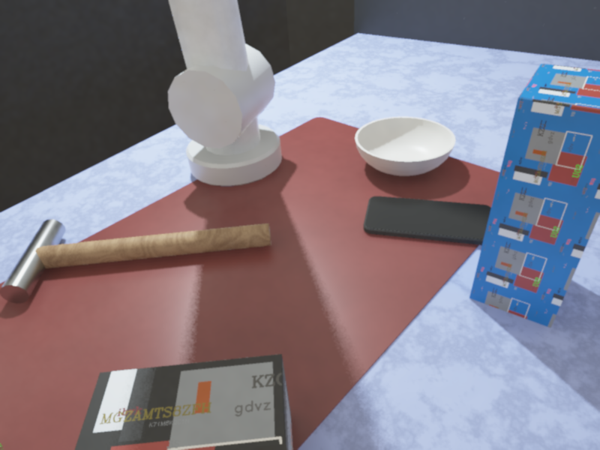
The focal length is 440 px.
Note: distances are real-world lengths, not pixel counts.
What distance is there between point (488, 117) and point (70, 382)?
0.69 meters

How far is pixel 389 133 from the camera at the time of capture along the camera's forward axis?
25.73 inches

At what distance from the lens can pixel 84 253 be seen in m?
0.48

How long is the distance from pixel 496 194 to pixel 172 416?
0.28m

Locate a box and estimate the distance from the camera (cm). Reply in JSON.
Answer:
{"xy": [543, 196], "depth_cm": 32.7}

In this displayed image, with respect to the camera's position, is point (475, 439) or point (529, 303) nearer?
point (475, 439)

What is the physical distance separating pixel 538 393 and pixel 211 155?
0.46 meters

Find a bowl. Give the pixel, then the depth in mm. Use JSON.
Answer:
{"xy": [404, 145], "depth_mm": 649}

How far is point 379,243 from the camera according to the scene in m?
0.49

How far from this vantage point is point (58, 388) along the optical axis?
37.0cm

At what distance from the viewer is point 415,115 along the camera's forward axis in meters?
0.75

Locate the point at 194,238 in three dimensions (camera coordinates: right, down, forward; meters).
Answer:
(-0.115, 0.014, 0.482)

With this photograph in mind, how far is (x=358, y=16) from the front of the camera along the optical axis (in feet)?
3.77

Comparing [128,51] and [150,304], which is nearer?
[150,304]

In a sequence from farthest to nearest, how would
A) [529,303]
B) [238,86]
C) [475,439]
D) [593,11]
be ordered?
[593,11] > [238,86] > [529,303] > [475,439]

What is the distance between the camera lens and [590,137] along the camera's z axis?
0.29 m

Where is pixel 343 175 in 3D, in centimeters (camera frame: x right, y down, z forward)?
(6.1, -6.8, 60.8)

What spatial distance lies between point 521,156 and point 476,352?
0.17 m

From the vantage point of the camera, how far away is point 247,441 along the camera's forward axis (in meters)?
0.25

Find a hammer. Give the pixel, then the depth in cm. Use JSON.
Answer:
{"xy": [118, 250], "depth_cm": 47.9}

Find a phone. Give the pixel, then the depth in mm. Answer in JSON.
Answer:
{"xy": [427, 220], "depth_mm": 505}
